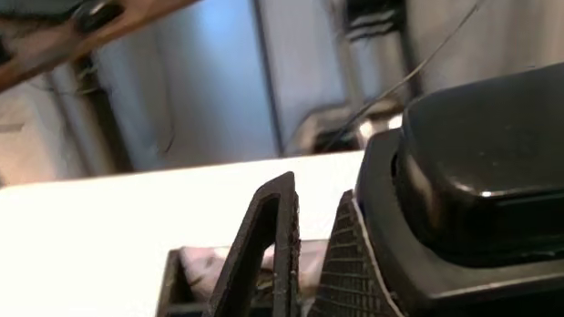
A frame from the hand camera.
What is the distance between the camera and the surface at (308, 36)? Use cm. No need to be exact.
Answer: about 168 cm
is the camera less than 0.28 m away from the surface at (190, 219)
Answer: nope
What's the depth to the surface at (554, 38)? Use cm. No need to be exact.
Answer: about 126 cm
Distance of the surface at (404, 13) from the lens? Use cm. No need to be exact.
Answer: about 134 cm
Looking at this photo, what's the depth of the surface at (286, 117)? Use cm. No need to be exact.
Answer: about 183 cm
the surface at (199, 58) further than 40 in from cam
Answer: yep
